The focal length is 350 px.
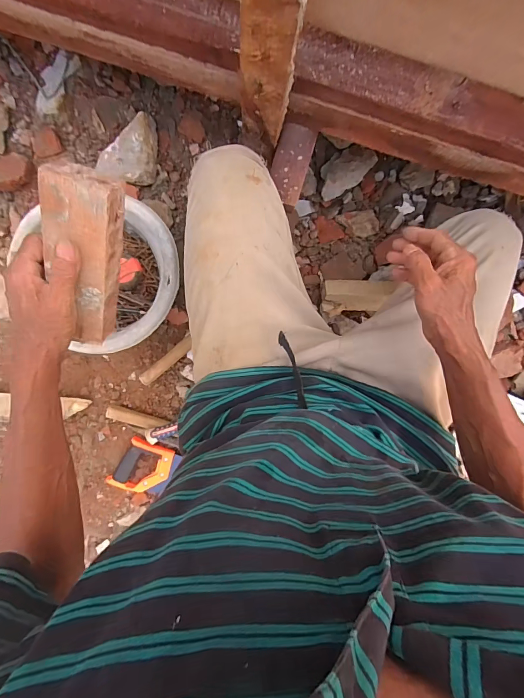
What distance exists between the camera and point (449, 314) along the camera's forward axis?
1.155 ft

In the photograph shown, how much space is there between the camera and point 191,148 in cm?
67.8

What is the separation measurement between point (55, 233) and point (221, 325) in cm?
21.5

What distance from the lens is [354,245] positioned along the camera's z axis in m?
0.738

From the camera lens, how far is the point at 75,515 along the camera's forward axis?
0.351 meters

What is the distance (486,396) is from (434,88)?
1.199 feet

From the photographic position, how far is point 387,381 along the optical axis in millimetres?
469

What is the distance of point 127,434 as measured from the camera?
0.792m

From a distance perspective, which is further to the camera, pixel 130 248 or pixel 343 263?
pixel 343 263

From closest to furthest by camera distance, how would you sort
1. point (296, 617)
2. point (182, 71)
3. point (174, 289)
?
1. point (296, 617)
2. point (182, 71)
3. point (174, 289)

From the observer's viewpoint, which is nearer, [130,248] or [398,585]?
[398,585]

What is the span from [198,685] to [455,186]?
86.2 centimetres

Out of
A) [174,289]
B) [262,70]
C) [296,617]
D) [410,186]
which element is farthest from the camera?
[410,186]

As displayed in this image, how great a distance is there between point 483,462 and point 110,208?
0.441 metres

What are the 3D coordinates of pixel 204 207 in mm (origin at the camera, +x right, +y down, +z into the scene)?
(-78, -192, 472)

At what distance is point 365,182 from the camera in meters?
0.718

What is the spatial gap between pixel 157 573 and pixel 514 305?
85.4 cm

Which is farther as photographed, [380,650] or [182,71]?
[182,71]

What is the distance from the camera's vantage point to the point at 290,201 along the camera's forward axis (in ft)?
1.727

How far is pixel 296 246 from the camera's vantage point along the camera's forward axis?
73.4 centimetres

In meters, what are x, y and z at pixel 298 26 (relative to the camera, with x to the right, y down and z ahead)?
(0.033, -0.291, 0.313)

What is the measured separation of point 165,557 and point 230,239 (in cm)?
36.9

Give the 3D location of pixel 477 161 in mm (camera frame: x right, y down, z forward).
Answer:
(293, -255, 472)
